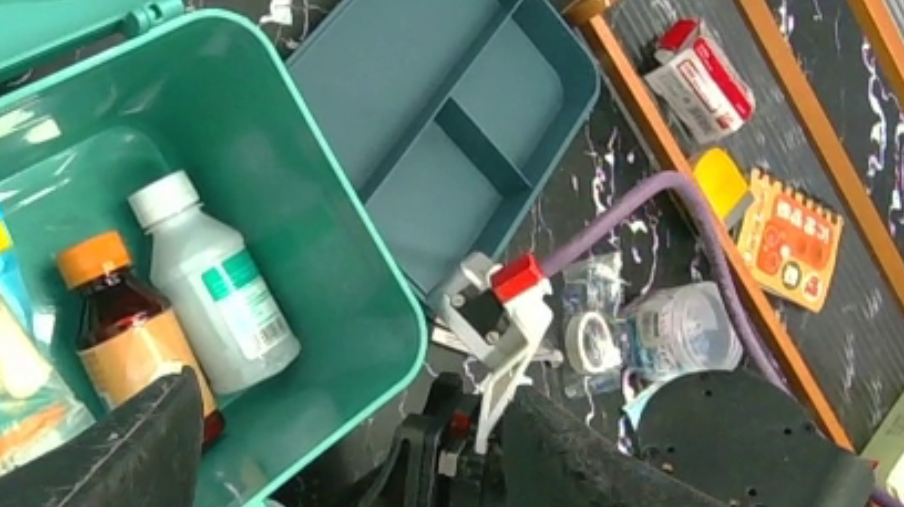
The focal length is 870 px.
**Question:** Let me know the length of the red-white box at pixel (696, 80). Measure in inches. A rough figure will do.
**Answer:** Maybe 3 inches.

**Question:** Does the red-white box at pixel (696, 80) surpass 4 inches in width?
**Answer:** no

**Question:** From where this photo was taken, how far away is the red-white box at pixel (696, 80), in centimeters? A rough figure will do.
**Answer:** That's 59 centimeters.

